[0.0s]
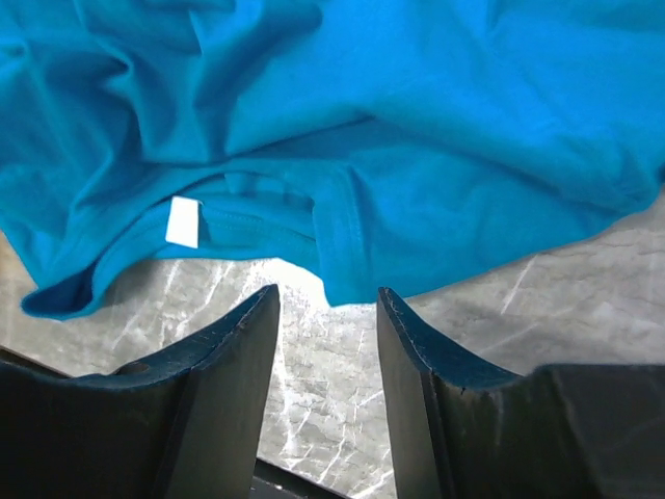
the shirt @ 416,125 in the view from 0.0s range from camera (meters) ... 0.133
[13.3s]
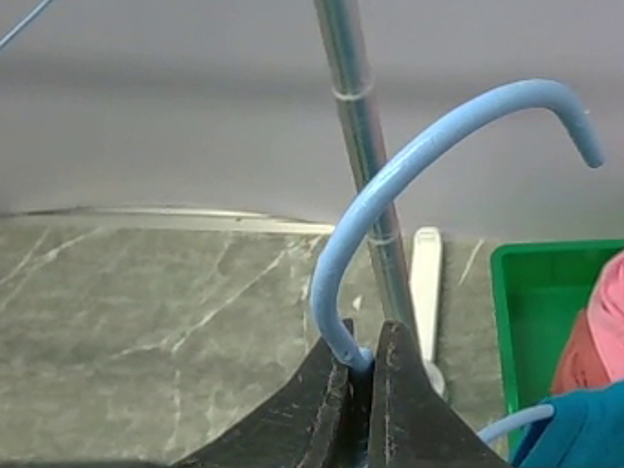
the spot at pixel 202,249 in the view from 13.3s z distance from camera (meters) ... 0.833
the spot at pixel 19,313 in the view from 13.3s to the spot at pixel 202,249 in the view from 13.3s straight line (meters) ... 0.208
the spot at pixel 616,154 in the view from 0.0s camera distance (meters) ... 0.116
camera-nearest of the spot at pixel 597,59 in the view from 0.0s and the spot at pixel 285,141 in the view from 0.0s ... spot at pixel 597,59 in the view from 0.0s
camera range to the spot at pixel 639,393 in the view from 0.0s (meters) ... 0.032
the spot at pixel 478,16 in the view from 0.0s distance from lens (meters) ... 0.135
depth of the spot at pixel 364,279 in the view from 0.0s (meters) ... 0.178
